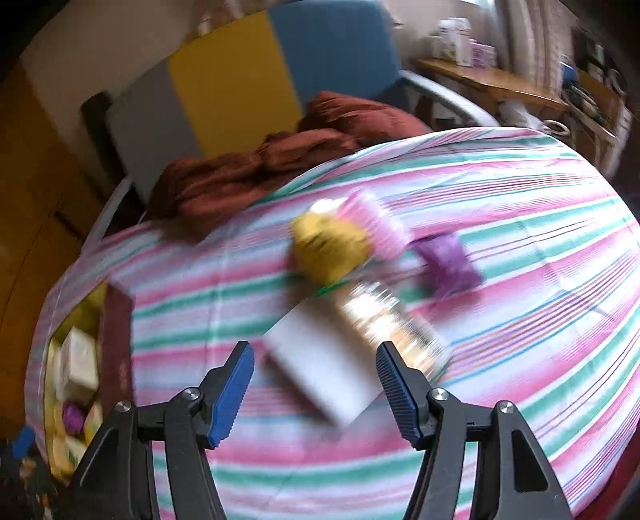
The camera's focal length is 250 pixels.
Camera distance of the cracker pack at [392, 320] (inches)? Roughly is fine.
Estimated at 7 inches.
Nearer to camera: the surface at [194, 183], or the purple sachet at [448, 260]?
The purple sachet at [448, 260] is the nearer one.
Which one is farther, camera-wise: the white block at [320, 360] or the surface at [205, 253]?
That would be the surface at [205, 253].
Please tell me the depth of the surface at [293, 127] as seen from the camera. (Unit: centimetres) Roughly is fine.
The surface at [293, 127] sits about 71 centimetres away.
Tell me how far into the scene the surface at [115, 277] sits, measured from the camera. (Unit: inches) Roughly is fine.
Approximately 13 inches.
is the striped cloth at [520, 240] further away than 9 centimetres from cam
yes
